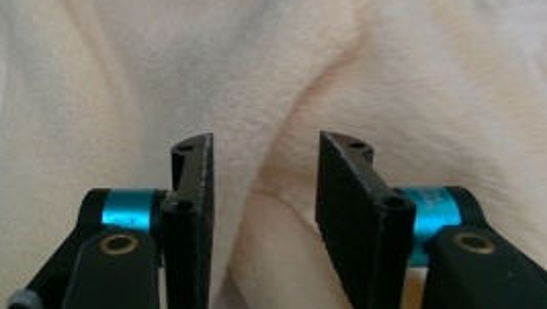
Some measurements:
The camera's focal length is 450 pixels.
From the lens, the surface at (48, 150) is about 0.165 meters away.
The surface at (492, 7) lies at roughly 0.250 meters from the camera.
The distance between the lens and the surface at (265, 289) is 0.137 meters.
